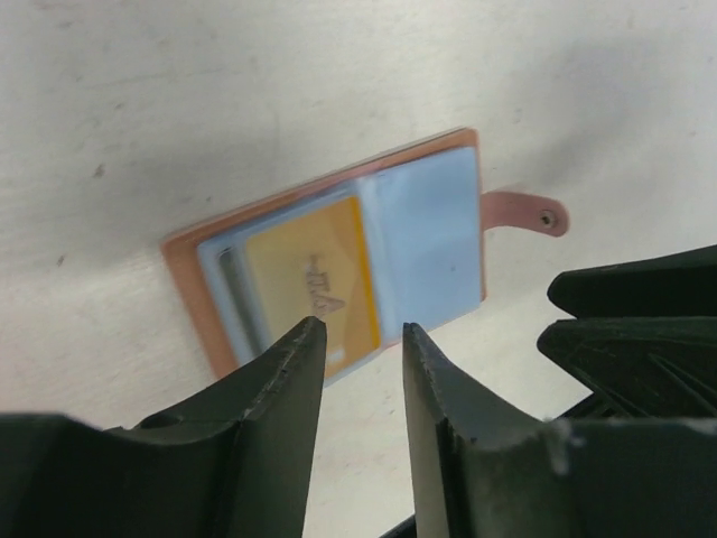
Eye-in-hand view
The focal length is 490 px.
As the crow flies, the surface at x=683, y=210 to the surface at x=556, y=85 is 8.9 inches.
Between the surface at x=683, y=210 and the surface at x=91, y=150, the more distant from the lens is the surface at x=683, y=210.
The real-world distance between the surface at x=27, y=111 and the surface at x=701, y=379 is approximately 8.9 inches.
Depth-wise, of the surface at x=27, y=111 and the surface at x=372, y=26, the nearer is the surface at x=27, y=111.
